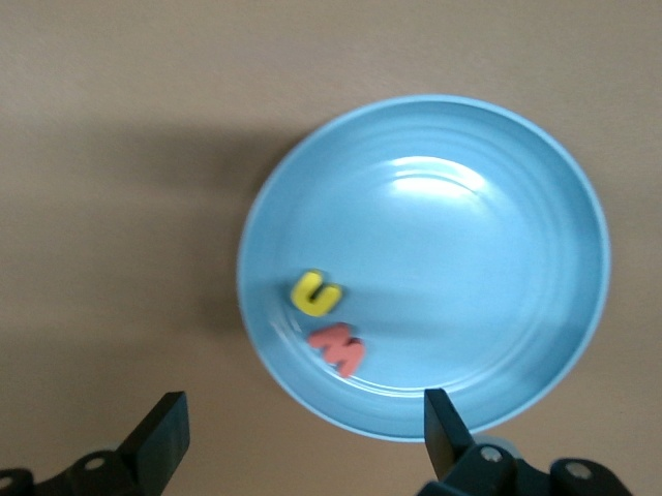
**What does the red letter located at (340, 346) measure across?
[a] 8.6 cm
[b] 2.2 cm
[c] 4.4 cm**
b

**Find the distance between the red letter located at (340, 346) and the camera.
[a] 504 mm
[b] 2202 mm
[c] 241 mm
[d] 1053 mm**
c

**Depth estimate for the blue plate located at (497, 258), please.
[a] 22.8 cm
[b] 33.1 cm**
a

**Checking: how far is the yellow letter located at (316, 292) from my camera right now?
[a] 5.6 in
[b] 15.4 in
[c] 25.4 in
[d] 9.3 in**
d

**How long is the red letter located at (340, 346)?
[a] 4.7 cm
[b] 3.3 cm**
b

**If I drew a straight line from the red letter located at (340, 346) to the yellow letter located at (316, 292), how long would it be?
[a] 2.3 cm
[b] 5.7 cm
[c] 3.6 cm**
c

